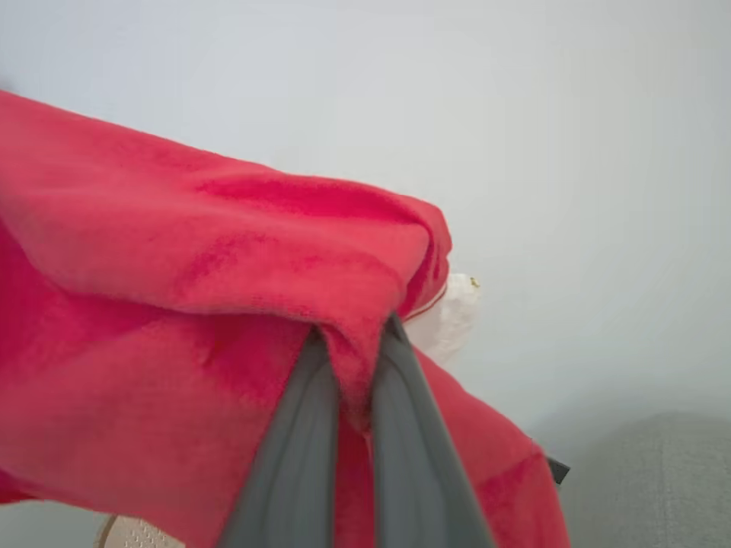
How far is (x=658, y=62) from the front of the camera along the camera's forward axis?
13.92 inches

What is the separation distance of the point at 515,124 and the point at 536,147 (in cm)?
3.6

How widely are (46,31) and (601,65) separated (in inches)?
39.65

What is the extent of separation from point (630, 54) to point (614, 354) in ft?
1.14

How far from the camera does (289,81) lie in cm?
56.5

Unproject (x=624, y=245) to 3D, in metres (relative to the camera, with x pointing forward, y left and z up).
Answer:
(0.439, -0.291, 0.032)

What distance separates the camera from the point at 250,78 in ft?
1.97

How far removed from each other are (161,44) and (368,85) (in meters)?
0.42

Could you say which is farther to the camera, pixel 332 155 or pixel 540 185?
pixel 332 155

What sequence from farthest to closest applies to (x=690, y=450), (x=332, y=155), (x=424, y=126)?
(x=332, y=155), (x=424, y=126), (x=690, y=450)

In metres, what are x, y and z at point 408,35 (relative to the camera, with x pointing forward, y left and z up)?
(0.450, -0.052, 0.287)

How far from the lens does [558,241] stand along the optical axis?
1.556ft

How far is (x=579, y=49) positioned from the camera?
0.38m

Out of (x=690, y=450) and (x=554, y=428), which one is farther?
(x=554, y=428)

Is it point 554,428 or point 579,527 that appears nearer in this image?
point 579,527

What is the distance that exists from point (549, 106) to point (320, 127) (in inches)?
12.37

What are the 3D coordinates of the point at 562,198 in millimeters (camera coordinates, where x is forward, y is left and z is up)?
(449, -228, 88)

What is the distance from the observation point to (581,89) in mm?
394

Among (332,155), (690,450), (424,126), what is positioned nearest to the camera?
(690,450)

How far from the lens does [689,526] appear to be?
0.928ft

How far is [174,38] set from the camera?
62.6cm

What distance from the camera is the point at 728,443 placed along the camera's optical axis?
34.3cm
